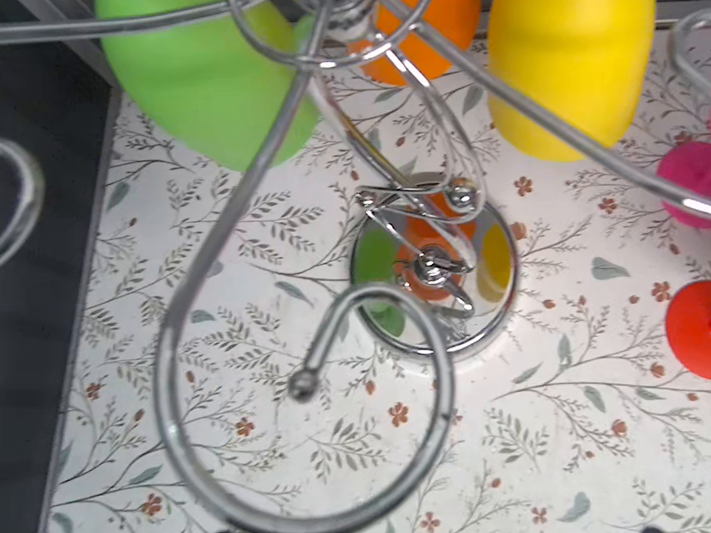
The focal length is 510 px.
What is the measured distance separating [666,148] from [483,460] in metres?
0.30

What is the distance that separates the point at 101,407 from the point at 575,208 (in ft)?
1.43

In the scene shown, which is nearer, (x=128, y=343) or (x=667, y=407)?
(x=667, y=407)

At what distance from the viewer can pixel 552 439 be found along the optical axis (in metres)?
0.39

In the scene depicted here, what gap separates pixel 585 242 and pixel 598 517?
0.20m

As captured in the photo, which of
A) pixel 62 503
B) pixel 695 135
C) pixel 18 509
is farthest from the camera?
pixel 18 509

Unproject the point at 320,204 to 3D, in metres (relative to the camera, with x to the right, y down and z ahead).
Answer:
(-0.027, -0.052, 0.480)

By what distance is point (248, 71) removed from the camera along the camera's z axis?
0.24 m

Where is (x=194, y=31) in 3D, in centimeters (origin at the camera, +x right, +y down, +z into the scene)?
(-6.1, -8.7, 21.5)

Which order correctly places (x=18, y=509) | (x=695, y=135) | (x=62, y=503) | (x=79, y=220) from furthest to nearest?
(x=79, y=220) > (x=18, y=509) > (x=62, y=503) > (x=695, y=135)

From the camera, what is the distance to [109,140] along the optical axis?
1.806ft

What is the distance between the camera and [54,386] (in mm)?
526

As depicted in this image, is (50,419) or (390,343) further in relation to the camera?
(50,419)

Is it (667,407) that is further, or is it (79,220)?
(79,220)

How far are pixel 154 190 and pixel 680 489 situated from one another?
20.13 inches

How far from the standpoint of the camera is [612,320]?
0.40m

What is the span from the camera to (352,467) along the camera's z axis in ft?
1.37

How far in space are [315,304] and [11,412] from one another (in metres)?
0.27

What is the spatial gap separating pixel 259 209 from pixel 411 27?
370 millimetres

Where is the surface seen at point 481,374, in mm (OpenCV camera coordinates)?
(106, 83, 412)

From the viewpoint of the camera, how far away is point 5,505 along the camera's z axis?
0.48 meters

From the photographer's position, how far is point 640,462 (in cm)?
36.6

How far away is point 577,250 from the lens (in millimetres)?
417
